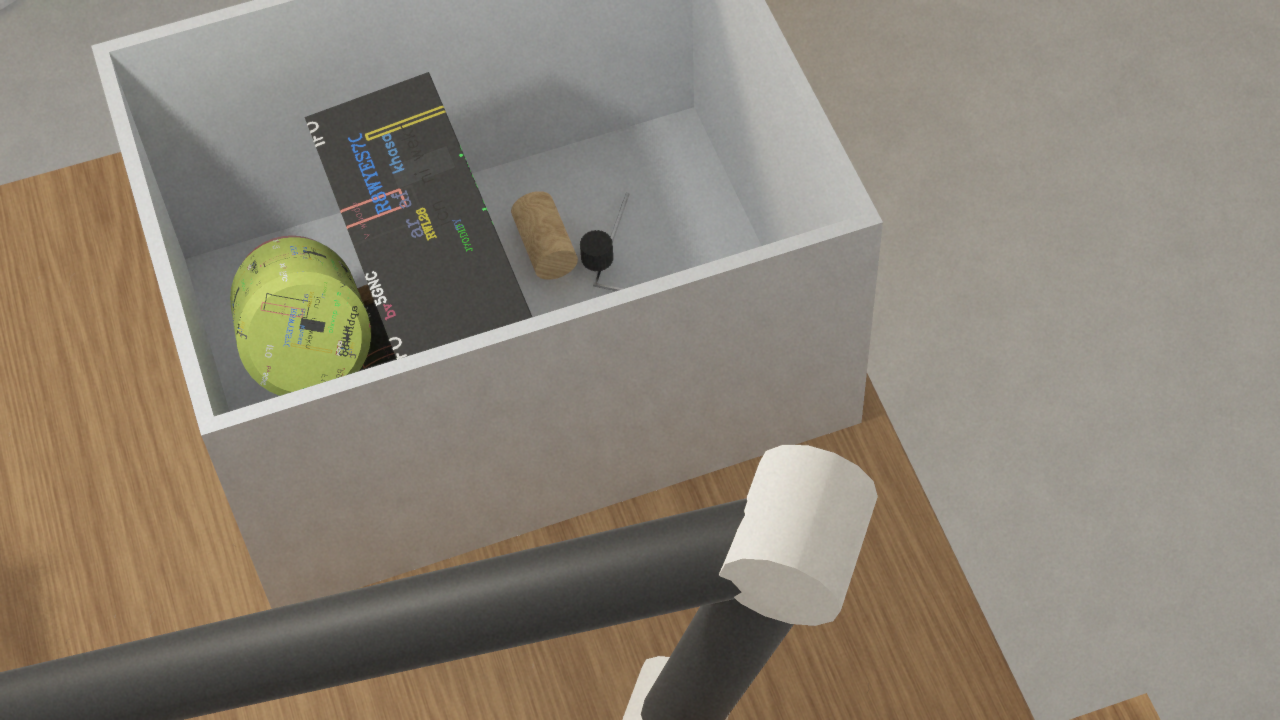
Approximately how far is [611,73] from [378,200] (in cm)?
27.5

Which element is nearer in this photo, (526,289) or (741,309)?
(741,309)

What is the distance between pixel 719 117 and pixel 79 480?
500 millimetres

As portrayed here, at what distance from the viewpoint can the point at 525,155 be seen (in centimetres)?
150.1

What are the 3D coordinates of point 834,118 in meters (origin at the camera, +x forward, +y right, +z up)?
(2.398, 0.224, 0.278)

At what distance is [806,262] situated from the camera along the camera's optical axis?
119.7cm

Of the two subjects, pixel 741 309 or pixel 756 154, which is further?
pixel 756 154

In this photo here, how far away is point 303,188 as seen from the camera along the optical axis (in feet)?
4.74

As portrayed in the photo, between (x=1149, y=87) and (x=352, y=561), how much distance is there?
142.5cm

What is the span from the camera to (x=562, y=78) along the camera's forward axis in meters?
1.45

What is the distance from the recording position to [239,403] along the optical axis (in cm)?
139.6

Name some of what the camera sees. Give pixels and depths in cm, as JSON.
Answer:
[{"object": "cylinder", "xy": [544, 235], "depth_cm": 142.6}, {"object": "box", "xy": [416, 217], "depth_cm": 124.0}]

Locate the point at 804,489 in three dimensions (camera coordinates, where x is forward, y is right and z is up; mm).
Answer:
(901, 71, -56)

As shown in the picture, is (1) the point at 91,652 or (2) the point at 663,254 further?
(2) the point at 663,254

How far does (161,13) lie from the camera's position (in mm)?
2522

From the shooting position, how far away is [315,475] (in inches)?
47.18

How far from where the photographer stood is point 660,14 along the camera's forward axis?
1.43 metres

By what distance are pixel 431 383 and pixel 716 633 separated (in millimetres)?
260
